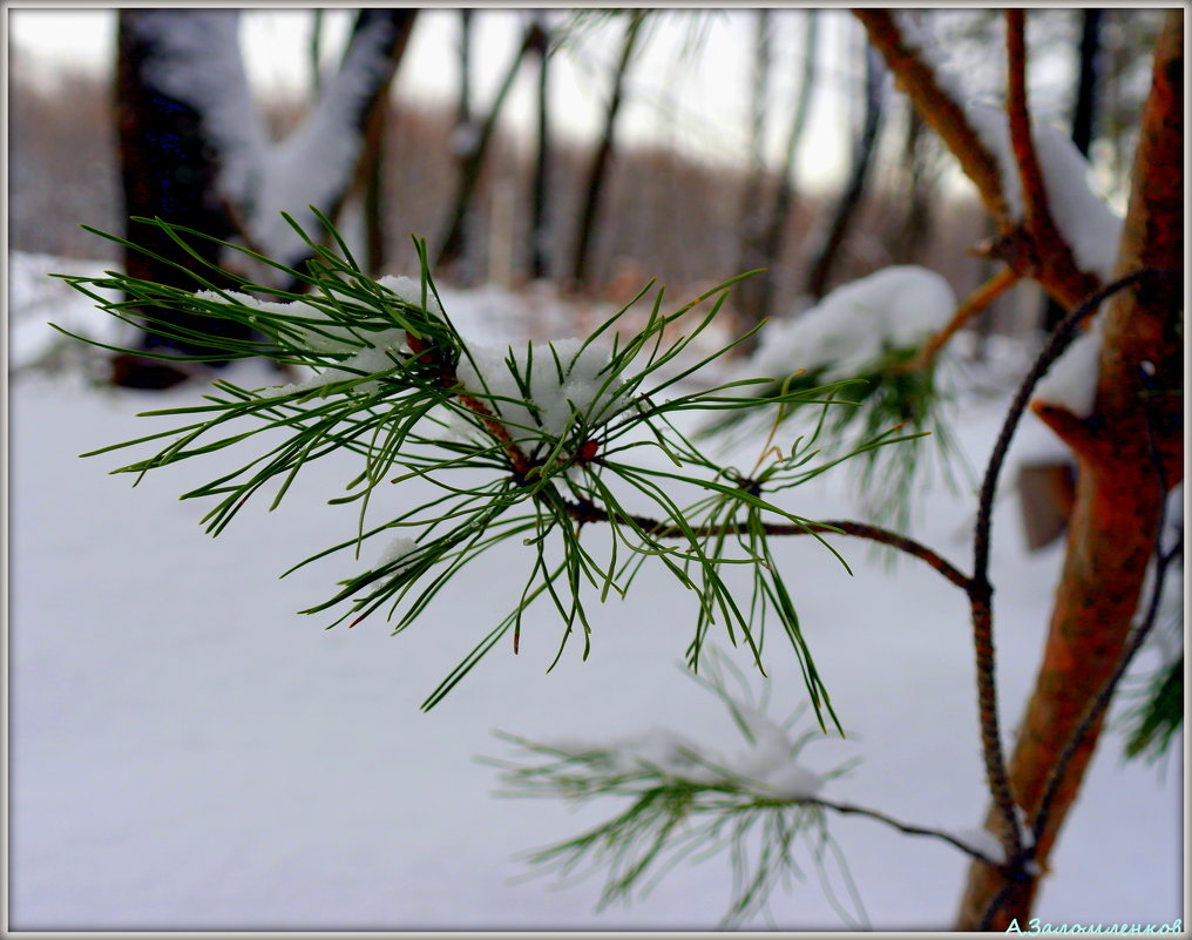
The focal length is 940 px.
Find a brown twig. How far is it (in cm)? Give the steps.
Pixel: (786, 529)
Edges: (568, 508), (968, 580)
Size in the image = √((968 − 568)² + (580 − 508)²) = 406 px
Physical size ≈ 13.2 cm
Distance = focal length × physical size / size in the image = 940 × 13.2 / 406 = 30.6 cm
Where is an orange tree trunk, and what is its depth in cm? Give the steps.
Pixel: (1108, 491)
Edges: (1022, 927), (1179, 11)
Size in the image = √((1179 − 1022)² + (927 − 11)²) = 929 px
Physical size ≈ 38.4 cm
Distance = focal length × physical size / size in the image = 940 × 38.4 / 929 = 38.9 cm
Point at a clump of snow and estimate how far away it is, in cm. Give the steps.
Pixel: (706, 763)
Edges: (549, 745), (821, 779)
Size in the image = √((821 − 549)² + (779 − 745)²) = 274 px
Physical size ≈ 12.6 cm
Distance = focal length × physical size / size in the image = 940 × 12.6 / 274 = 43.2 cm
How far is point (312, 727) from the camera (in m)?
0.61
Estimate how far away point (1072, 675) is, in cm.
41.7
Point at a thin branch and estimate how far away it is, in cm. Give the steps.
Pixel: (983, 560)
Edges: (1013, 856), (1103, 288)
Size in the image = √((1103 − 1013)² + (856 − 288)²) = 575 px
Physical size ≈ 20.1 cm
Distance = focal length × physical size / size in the image = 940 × 20.1 / 575 = 32.9 cm
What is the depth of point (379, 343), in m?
0.25
